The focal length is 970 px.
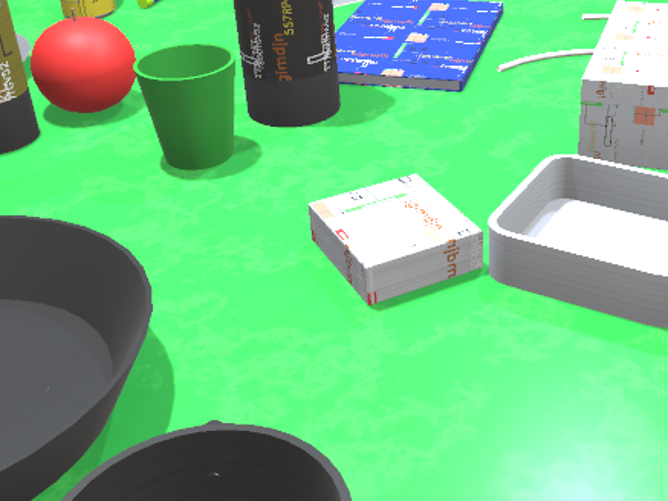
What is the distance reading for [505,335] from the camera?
528 millimetres

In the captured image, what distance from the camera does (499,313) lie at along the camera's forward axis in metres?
0.545

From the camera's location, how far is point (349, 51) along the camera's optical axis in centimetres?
87.6

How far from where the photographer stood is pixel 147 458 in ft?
1.037

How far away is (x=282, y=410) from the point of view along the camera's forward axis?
1.620ft

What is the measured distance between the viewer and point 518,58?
86.4 centimetres

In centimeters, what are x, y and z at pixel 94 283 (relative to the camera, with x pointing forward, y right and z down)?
(56.3, -13.3, 1.8)

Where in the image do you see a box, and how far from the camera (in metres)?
(653, 86), 0.639 metres

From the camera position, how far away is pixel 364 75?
83.1 cm

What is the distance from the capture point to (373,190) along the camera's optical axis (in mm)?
621

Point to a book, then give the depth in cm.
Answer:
(415, 42), 88.5 cm
